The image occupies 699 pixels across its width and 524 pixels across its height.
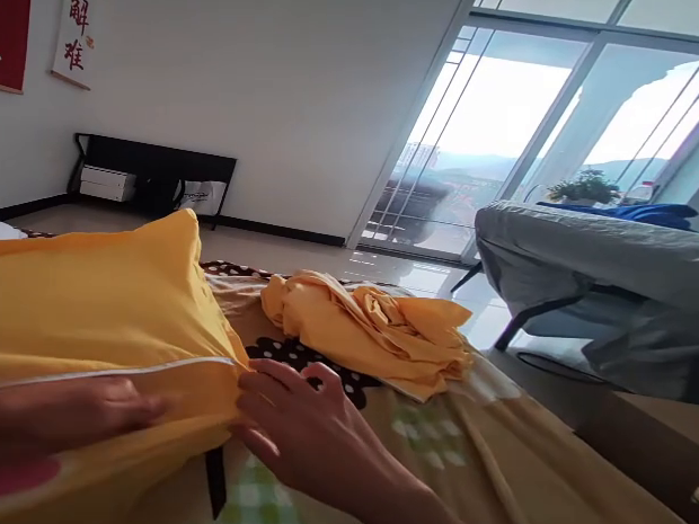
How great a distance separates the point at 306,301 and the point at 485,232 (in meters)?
1.363

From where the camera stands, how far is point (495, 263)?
1995 millimetres

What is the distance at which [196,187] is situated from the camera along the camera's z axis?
7.419 ft

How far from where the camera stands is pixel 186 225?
459 millimetres

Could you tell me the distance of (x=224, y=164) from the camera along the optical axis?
228.4 cm

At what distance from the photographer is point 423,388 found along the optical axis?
2.355ft

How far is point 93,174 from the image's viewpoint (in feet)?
6.566

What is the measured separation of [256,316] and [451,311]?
1.225ft

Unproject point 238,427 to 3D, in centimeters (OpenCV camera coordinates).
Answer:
(-9.0, 17.9, 30.3)

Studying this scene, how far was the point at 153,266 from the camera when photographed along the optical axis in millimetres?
370

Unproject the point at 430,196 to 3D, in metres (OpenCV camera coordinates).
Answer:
(0.628, -0.744, 3.425)

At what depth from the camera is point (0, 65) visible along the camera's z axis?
95.4 centimetres

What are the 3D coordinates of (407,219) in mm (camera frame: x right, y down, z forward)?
(466, -514, 3574)

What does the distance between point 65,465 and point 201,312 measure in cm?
20.7

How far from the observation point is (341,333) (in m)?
0.710

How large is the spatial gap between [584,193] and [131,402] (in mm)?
2520
